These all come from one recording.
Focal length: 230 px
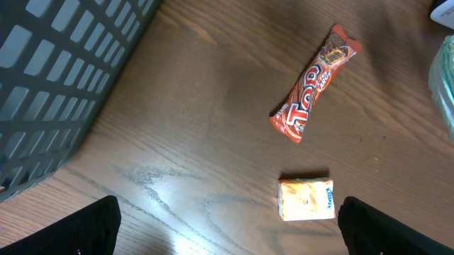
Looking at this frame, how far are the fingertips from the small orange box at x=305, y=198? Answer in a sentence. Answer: It measures 24.3 cm.
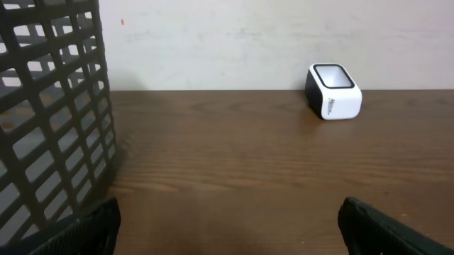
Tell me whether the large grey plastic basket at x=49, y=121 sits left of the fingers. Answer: yes
